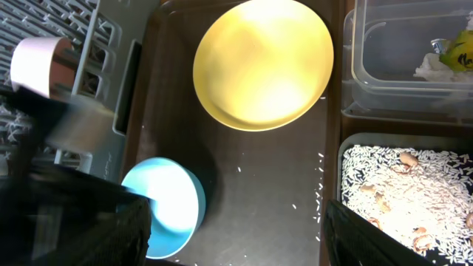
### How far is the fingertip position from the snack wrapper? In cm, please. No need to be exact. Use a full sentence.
The distance separating the snack wrapper from the fingertips is 26 centimetres.

